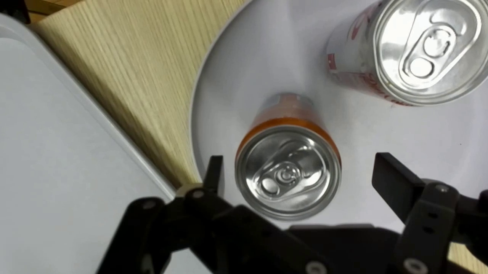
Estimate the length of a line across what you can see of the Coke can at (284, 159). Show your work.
True size ~ 5.5 cm
Endpoints: (237, 186), (329, 135)
Apparent size = sqrt((329 - 237)**2 + (186 - 135)**2) = 105 px
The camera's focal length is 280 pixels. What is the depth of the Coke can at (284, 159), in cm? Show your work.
Depth = focal length * true size / apparent size = 280 * 5.5 / 105 = 14.7 cm
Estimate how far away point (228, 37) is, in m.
0.220
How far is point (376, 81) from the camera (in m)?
0.129
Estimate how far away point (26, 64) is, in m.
0.250
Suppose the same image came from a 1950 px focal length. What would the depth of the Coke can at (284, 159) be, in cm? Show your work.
Depth = focal length * true size / apparent size = 1950 * 5.5 / 105 = 102.1 cm
